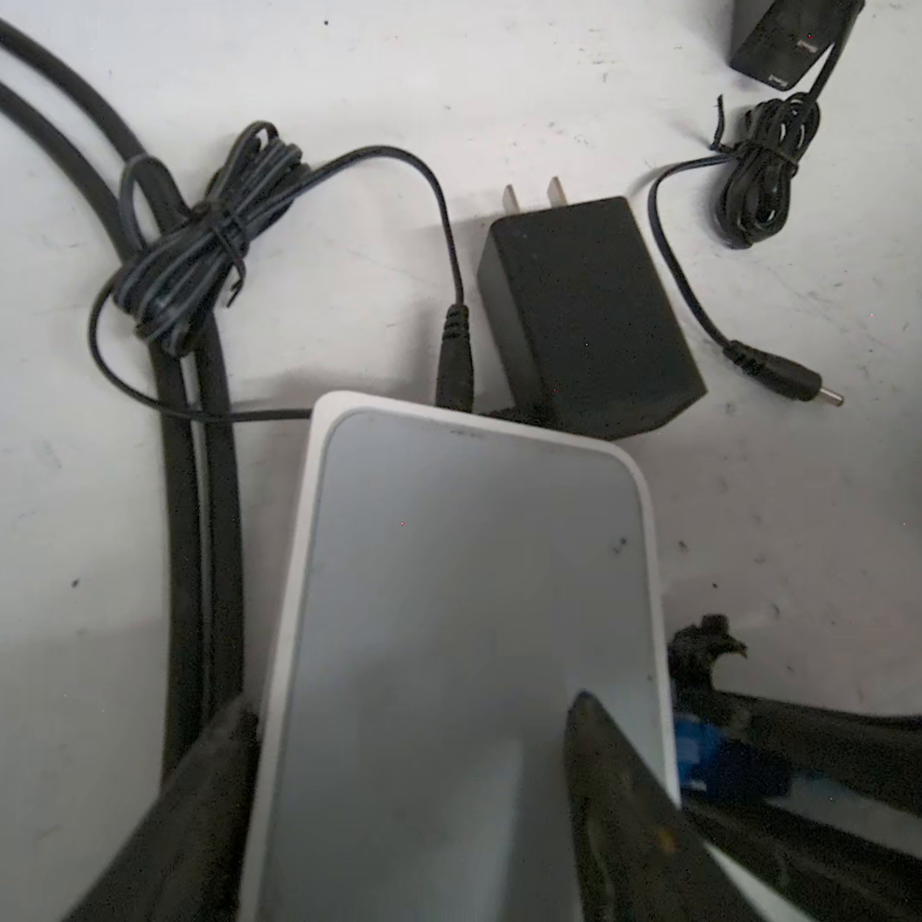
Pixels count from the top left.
> so is the black power adapter left of the tool tip or what
No.
> so is the white switch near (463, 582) left of the tool tip or what
No.
> Shift needed to aim at the barrel connector, excluding any forward motion?
About 12 mm right and 33 mm up.
> Project the fingertip-to-black power adapter vector onto the approach axis: how long is it?
Still 62 mm.
> How much farther forward along the tool axis is the white switch than the fingertips?
Approx. 16 mm.
> What distance along the pointing axis separates the jaws from the barrel connector?
The barrel connector is 61 mm ahead.
